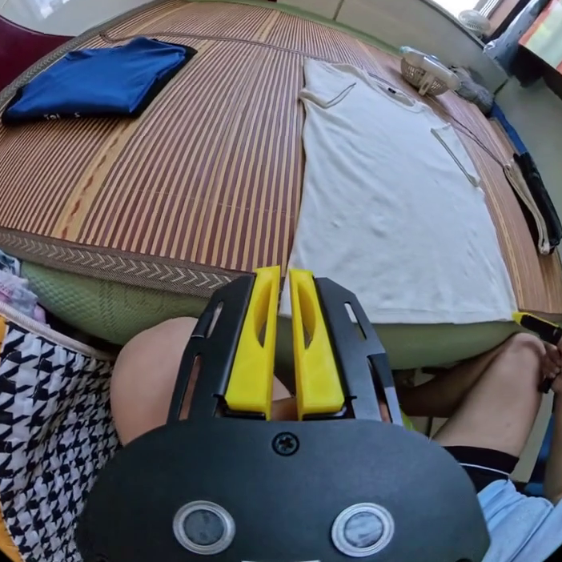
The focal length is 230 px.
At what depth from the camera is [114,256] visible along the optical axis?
25.3 cm

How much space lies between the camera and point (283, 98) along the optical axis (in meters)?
0.430

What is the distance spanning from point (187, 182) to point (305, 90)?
38.1 centimetres

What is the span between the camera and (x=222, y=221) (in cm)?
31.7

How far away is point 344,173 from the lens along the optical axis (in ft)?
1.281

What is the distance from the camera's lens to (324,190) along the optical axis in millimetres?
366

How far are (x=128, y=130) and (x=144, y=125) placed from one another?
0.033 meters

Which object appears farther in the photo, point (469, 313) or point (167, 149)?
point (469, 313)

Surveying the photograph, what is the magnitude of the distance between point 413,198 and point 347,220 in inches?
8.55

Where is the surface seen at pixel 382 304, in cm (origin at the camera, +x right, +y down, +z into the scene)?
(16.9, 4.0, 35.5)

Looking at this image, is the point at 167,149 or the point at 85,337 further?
the point at 167,149

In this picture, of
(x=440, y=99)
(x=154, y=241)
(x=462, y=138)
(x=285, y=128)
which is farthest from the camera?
(x=440, y=99)

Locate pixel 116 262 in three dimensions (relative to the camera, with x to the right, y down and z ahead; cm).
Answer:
(-21.9, -2.3, 25.3)

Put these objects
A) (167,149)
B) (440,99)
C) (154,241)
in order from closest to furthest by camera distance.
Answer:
(154,241), (167,149), (440,99)

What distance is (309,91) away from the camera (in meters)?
0.425

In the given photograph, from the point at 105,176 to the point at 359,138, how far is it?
515 mm

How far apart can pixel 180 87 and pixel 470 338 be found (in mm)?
911

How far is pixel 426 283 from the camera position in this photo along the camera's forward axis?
0.395 metres

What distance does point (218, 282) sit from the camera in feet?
0.966

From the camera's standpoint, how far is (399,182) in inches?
17.27

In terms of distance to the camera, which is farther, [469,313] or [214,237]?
[469,313]

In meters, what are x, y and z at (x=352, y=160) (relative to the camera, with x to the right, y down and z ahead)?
(0.146, -0.242, 0.406)

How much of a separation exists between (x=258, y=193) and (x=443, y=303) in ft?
1.369
